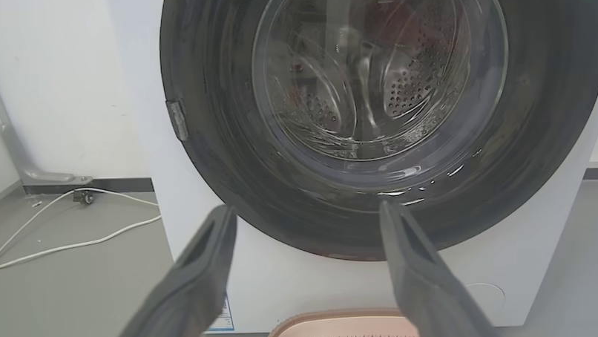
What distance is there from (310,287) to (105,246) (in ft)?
2.176

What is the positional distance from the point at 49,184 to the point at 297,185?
3.470 feet

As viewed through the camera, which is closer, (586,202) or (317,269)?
(317,269)

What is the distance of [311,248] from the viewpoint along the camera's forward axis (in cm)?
51.2

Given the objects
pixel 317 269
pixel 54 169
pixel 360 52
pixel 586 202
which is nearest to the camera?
pixel 360 52

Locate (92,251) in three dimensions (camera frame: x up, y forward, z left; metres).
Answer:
(-0.218, 0.968, 0.540)

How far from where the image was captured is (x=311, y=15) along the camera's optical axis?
1.459 ft

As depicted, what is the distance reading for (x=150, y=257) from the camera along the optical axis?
3.065 feet

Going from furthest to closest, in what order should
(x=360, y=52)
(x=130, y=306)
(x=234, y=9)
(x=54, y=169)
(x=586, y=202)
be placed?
(x=54, y=169)
(x=586, y=202)
(x=130, y=306)
(x=360, y=52)
(x=234, y=9)

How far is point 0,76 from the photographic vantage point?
1.071 m

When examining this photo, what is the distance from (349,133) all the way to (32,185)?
3.763 feet

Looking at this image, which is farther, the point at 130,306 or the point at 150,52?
the point at 130,306

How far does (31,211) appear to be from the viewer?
1172 millimetres

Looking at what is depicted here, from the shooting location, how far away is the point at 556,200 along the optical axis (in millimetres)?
499

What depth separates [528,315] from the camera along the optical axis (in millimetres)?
678

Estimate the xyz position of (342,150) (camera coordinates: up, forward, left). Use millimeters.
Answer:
(26, 531, -63)

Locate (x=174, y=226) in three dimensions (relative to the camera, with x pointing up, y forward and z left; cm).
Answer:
(-8.7, 55.2, 18.6)

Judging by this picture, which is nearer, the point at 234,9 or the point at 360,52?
the point at 234,9

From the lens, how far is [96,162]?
1.186 metres

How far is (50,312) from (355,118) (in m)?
0.773

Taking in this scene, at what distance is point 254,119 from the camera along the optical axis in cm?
47.5

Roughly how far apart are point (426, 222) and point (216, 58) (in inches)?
13.12

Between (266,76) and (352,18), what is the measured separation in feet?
0.418
